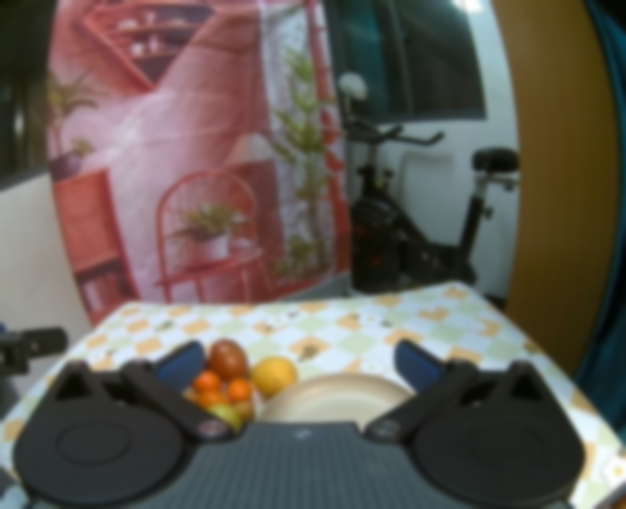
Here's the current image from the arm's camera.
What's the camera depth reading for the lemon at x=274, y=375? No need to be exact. 0.35m
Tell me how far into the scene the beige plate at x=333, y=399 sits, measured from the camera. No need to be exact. 0.35m
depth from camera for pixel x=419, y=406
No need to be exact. 0.06m
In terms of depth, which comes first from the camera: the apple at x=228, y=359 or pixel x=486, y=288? the apple at x=228, y=359
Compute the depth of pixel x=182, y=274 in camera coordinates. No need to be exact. 1.02m
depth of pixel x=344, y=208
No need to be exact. 1.43m
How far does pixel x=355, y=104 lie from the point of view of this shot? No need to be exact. 1.68m
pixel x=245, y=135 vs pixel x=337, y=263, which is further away pixel x=337, y=263
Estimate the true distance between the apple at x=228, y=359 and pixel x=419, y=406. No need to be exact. 0.37m
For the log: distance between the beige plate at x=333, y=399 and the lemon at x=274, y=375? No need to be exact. 0.08m
